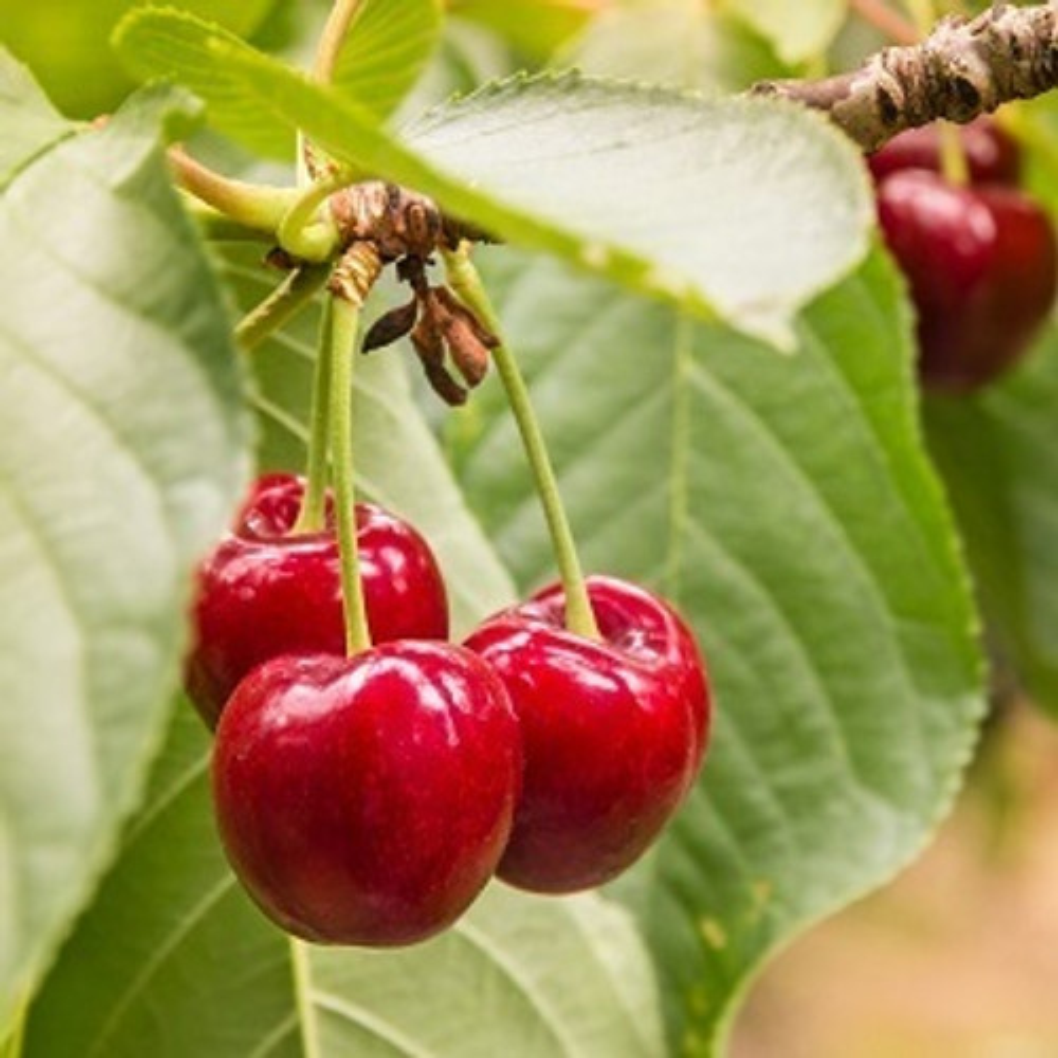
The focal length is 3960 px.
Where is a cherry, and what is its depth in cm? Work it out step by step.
Location: (597, 731)
Edges: (582, 887), (610, 578)
Size in pixels = sqrt((610 - 582)^2 + (887 - 578)^2) = 310 px
Physical size: about 2.5 cm
Distance from the camera = focal length * physical size / size in pixels = 3960 * 2.5 / 310 = 31.9 cm
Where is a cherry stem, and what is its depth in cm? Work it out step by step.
Location: (532, 445)
Edges: (464, 242), (595, 635)
Size in pixels = sqrt((595 - 464)^2 + (635 - 242)^2) = 414 px
Physical size: about 3.4 cm
Distance from the camera = focal length * physical size / size in pixels = 3960 * 3.4 / 414 = 32.5 cm
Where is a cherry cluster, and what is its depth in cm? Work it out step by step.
Location: (428, 728)
Edges: (187, 682), (690, 779)
Size in pixels = sqrt((690 - 187)^2 + (779 - 682)^2) = 512 px
Physical size: about 4.1 cm
Distance from the camera = focal length * physical size / size in pixels = 3960 * 4.1 / 512 = 31.7 cm
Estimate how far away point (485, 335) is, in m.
0.325
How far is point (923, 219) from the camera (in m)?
0.471
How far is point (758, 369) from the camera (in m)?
0.456
